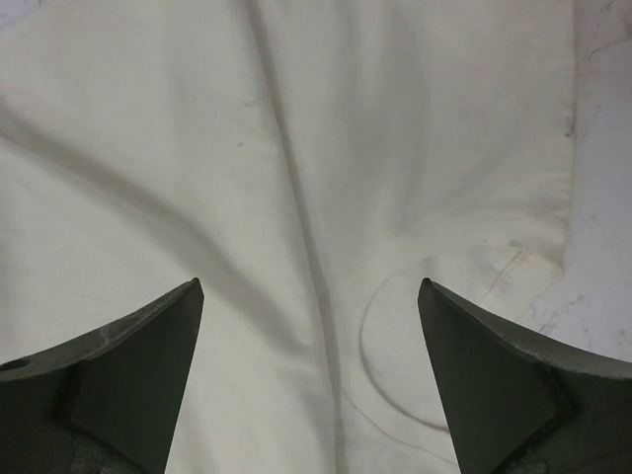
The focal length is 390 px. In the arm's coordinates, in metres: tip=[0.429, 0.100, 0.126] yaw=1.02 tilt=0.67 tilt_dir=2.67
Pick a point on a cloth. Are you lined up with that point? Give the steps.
Cloth: pixel (310, 157)
Going straight down, the gripper lands at: (321, 238)
Error right in the picture ≈ -0.006 m
Error up in the picture ≈ 0.052 m
Picture right, in the arm's axes = (cos(yaw), sin(yaw)) = (cos(1.02), sin(1.02)) = (0.523, 0.852)
Picture up, in the arm's axes = (-sin(yaw), cos(yaw)) = (-0.852, 0.523)
Move = error right × picture right + error up × picture up = -0.006 × (0.523, 0.852) + 0.052 × (-0.852, 0.523) = (-0.047, 0.022) m
Goal = tip + move = (0.429, 0.100) + (-0.047, 0.022) = (0.382, 0.122) m
Distance to move = √((-0.047)² + 0.022²) = 0.052 m
Lined up (within 0.02 m)? 0.052 ≥ 0.02, so no
